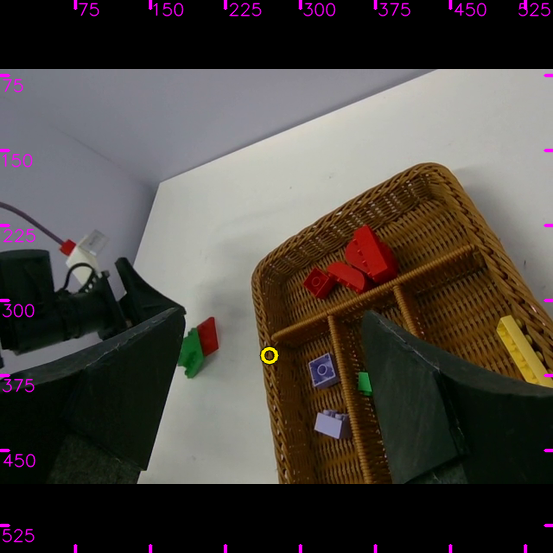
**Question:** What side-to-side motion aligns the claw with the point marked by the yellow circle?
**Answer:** 14 mm to the left

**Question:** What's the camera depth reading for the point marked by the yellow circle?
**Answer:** Approx. 429 mm

